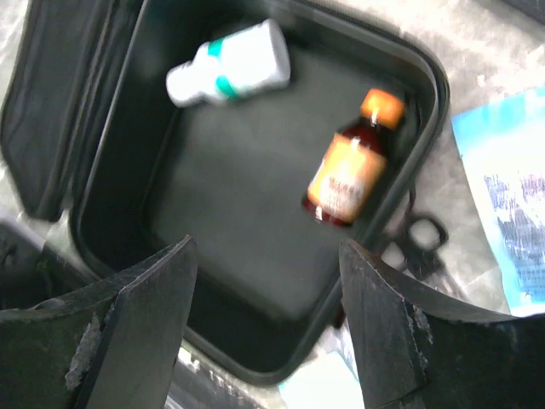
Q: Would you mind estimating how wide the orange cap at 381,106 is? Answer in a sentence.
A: It's about 20 mm across.
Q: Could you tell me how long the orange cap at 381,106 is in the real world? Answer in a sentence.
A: My estimate is 30 mm.
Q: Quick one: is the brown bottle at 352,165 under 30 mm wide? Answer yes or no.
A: no
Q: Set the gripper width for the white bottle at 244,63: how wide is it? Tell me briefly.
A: 45 mm
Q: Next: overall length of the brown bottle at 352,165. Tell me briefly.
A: 101 mm or so.
